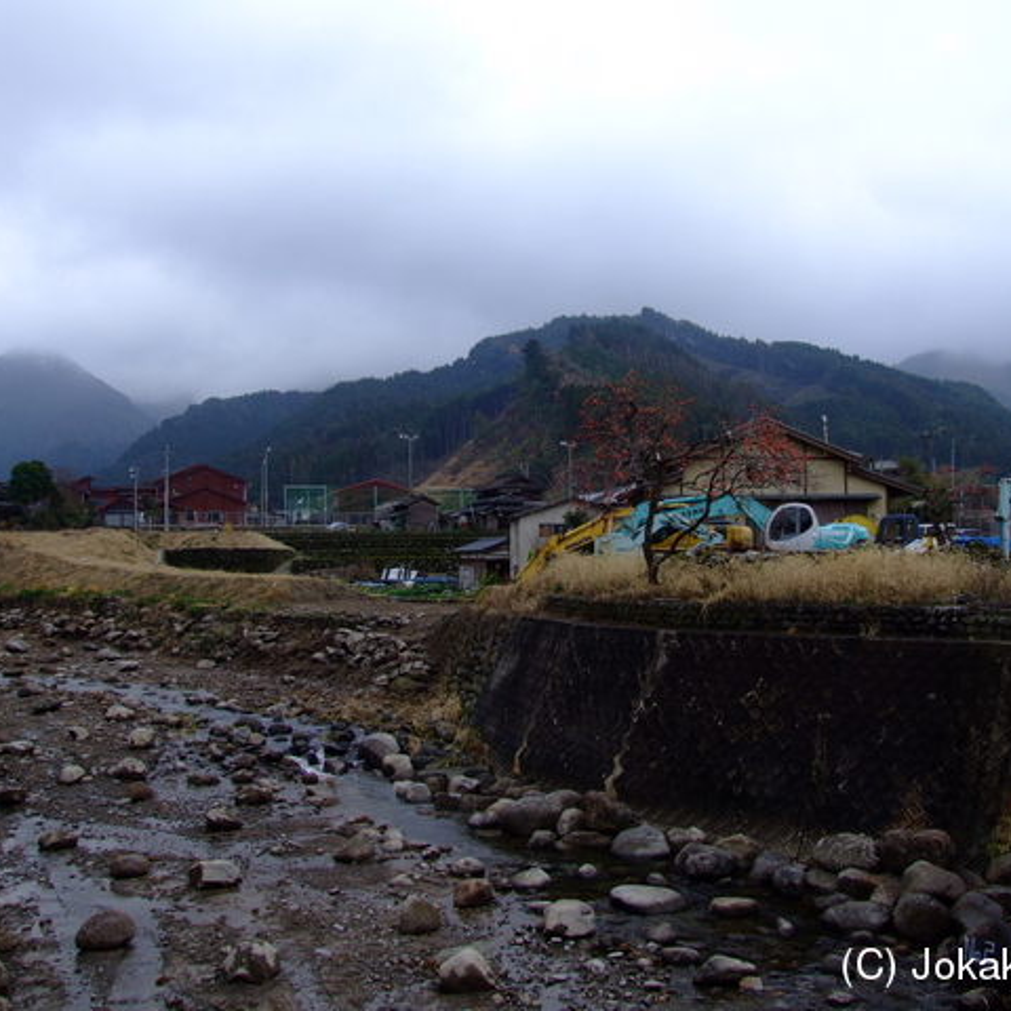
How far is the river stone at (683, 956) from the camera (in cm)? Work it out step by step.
Endpoints: (657, 953), (703, 959)
True size ~ 43.0 cm
Size in the image = sqrt((703 - 657)**2 + (959 - 953)**2) = 46 px
Focal length ~ 940 px
Depth = focal length * true size / size in the image = 940 * 43.0 / 46 = 878.7 cm
